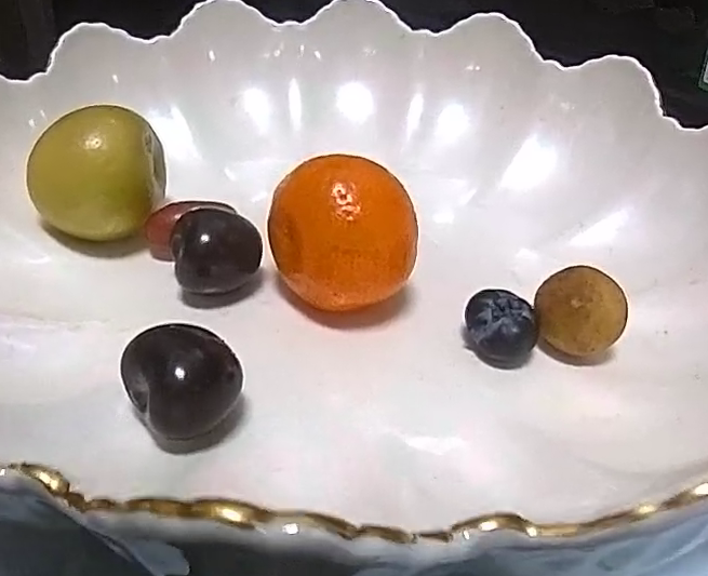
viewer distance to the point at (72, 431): 142mm.
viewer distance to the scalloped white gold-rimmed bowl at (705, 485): 70mm.
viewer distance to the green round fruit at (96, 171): 199mm.
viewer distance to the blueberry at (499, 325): 178mm.
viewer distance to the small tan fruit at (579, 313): 176mm.
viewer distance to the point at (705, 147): 214mm.
